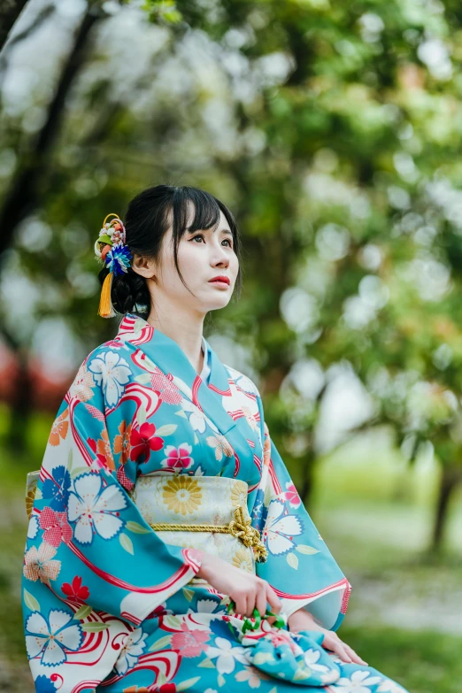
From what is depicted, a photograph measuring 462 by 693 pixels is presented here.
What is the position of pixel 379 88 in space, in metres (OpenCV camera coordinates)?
(0.90, -1.56, 9.77)

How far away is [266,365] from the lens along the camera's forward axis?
11.9 metres

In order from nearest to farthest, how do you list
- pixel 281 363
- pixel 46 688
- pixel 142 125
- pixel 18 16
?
1. pixel 46 688
2. pixel 18 16
3. pixel 281 363
4. pixel 142 125

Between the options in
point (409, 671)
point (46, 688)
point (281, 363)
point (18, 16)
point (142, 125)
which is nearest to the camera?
point (46, 688)

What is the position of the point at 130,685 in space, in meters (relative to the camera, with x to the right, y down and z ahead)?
(-0.19, 0.64, 3.04)

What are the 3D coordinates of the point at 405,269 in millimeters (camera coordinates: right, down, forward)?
(1177, -518, 10859)

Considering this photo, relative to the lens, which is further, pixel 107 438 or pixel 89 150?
pixel 89 150

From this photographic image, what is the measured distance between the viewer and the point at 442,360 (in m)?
9.86

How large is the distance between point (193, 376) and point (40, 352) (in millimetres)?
21153

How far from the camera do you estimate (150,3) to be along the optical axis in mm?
5441

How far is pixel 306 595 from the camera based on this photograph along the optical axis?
140 inches

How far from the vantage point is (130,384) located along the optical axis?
335 cm

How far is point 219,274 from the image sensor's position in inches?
141

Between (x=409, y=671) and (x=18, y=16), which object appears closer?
(x=18, y=16)

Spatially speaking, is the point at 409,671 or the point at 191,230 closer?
the point at 191,230

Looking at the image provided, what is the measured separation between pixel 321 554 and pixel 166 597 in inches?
30.1

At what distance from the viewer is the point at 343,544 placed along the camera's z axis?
2006cm

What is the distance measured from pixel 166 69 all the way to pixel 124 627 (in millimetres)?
11285

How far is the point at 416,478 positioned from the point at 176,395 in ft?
76.6

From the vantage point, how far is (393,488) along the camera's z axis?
25984 millimetres

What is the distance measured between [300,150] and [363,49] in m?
0.80

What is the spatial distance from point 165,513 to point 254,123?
7.59m

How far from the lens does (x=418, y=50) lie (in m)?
9.03
